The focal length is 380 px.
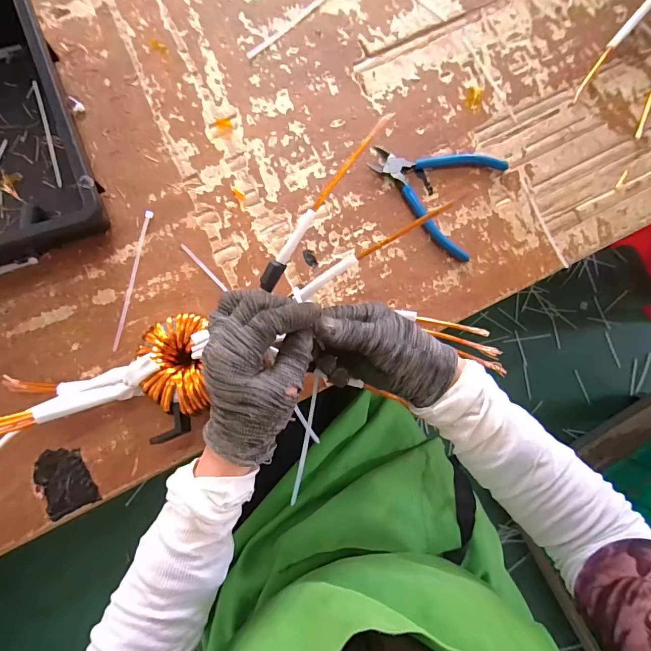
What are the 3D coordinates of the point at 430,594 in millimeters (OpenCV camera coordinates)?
(80, 203, 287)

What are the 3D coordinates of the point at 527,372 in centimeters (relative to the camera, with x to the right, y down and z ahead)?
(61.8, 14.3, 116.4)

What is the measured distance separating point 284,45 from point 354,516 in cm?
52.9

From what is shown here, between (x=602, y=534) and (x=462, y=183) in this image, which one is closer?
(x=602, y=534)

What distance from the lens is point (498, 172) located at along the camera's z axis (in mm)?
426

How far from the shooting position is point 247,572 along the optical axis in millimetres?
410

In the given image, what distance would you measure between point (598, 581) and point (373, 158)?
43.0 centimetres

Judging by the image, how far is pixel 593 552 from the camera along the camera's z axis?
0.996 feet

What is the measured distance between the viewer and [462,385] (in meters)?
0.311

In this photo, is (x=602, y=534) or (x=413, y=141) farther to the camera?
(x=413, y=141)

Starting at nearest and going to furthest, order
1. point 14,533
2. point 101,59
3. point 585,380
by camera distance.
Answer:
point 14,533, point 101,59, point 585,380

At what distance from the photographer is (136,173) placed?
1.320ft

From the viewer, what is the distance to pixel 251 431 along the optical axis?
0.902 ft

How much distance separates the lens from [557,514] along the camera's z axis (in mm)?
320

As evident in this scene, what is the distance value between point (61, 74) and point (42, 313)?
0.253 meters

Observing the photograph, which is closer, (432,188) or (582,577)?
(582,577)

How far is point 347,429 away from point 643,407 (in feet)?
3.406

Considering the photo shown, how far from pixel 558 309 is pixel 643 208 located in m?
0.849

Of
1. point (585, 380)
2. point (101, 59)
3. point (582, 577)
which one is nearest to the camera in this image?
point (582, 577)

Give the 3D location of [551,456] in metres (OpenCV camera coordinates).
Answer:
(0.190, 0.111, 0.319)

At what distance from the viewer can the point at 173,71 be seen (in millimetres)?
413

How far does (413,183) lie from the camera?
419 millimetres
